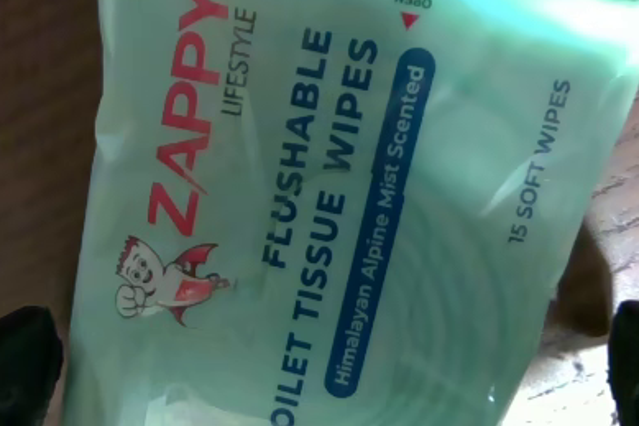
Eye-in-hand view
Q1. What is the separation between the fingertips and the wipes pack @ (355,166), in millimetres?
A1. About 41 mm

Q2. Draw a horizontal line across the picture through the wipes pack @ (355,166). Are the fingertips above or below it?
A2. Below

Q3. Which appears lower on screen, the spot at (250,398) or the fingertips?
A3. The spot at (250,398)

